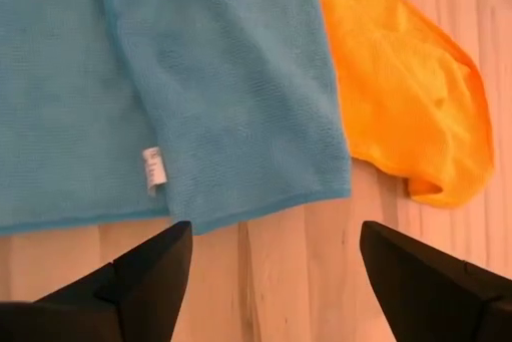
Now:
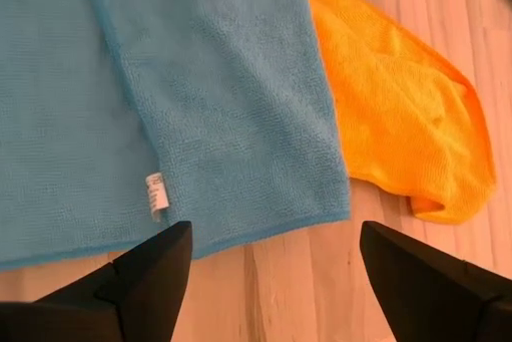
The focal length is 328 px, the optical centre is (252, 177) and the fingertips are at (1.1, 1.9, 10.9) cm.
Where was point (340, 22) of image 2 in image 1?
out of view
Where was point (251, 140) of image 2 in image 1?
[252, 115]
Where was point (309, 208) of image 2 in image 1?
[308, 185]
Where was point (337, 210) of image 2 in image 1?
[336, 187]
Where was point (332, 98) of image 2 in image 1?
[335, 74]
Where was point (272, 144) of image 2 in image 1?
[272, 119]
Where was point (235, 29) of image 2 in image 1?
out of view
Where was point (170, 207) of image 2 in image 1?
[167, 183]
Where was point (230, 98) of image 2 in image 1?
[230, 70]
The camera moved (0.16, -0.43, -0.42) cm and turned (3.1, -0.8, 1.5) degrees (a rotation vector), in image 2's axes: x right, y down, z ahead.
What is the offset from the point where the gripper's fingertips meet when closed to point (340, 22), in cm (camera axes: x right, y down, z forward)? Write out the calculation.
In image 1: out of view, so can't triangulate
Estimated depth ≈ 24.9 cm
Right of the camera = (x - centre x) × depth / focal length = (340 - 252) × 24.9 / 328 = 6.7 cm
Down from the camera = (y - centre y) × depth / focal length = (22 - 177) × 24.9 / 328 = -11.8 cm
Offset = (right, down, depth) - fingertips = (6.7, -11.8, 24.9) - (1.1, 1.9, 10.9) = (5.6, -13.7, 14.0) cm
Would the fingertips close on that exact spot? no
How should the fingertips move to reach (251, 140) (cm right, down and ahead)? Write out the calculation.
In image 1: (252, 115)
Lens distortion: small
Without the rotation = (252, 115) rotated by (-3.1, 0.8, -1.5) degrees = (255, 133)
Disparity in y = 133 - 140 = -7 px, too small to triangulate
Estimated depth ≈ 21.1 cm
Right of the camera = (x - centre x) × depth / focal length = (251 - 252) × 21.1 / 328 = -0.1 cm
Down from the camera = (y - centre y) × depth / focal length = (140 - 177) × 21.1 / 328 = -2.4 cm
Offset = (right, down, depth) - fingertips = (-0.1, -2.4, 21.1) - (1.1, 1.9, 10.9) = (-1.2, -4.3, 10.2) cm
Would the fingertips close on that exact spot? no
